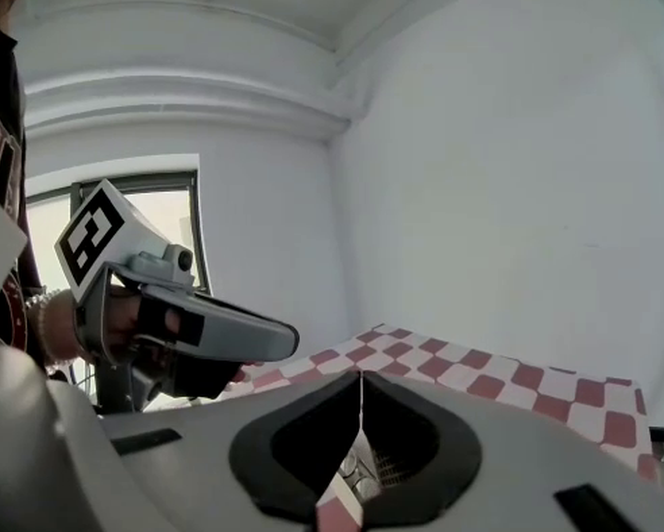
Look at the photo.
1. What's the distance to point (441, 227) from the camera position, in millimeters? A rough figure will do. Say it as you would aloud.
one thousand three millimetres
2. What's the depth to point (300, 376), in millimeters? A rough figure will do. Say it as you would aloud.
five hundred thirteen millimetres
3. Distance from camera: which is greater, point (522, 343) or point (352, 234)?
point (352, 234)
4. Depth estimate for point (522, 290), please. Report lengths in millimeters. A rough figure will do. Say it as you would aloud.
seven hundred three millimetres
